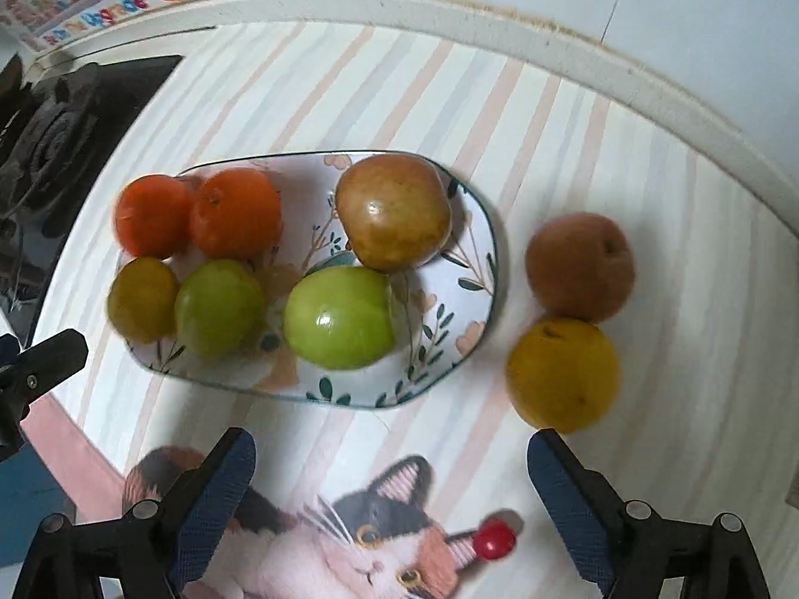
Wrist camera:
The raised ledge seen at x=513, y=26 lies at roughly 21 centimetres from the camera.
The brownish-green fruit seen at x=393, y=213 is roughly 5 centimetres across.
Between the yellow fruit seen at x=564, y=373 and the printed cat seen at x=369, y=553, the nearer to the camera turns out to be the yellow fruit.
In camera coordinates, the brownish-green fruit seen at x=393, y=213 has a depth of 17 centimetres.
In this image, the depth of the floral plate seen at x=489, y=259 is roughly 20 centimetres.
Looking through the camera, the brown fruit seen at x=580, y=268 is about 16 centimetres away.
